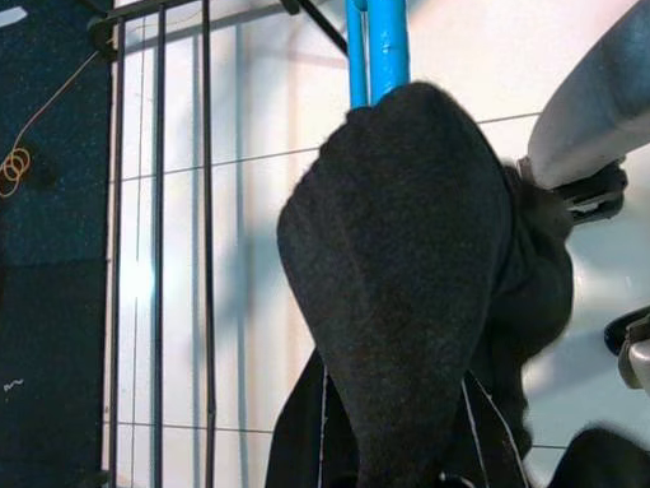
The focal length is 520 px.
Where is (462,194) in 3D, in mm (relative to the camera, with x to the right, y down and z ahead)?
(18, -6, 66)

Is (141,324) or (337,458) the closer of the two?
(337,458)

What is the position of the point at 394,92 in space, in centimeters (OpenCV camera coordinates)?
(1.0, -2.1, 7.3)

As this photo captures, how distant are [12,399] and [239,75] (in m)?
0.832

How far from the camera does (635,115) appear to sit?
306 mm

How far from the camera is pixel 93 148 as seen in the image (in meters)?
1.126

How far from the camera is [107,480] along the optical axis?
956 millimetres

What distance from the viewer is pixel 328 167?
70mm

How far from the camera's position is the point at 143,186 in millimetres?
1061

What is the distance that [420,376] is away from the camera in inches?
2.42

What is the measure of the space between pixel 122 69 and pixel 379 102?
3.881 ft

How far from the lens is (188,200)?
1.023 metres

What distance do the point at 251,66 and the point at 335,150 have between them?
1.011m

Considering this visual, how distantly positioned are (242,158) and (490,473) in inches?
37.96

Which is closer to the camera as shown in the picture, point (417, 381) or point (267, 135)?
point (417, 381)

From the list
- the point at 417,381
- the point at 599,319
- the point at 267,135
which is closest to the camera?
the point at 417,381

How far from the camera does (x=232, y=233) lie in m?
0.974

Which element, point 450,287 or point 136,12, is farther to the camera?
point 136,12

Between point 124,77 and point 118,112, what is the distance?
92 mm

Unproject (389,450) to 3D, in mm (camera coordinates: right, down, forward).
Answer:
(8, 25, 61)

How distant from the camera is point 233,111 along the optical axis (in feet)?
3.332

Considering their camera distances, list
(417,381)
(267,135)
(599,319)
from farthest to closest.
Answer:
(267,135) → (599,319) → (417,381)

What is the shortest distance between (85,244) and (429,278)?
1.149 m
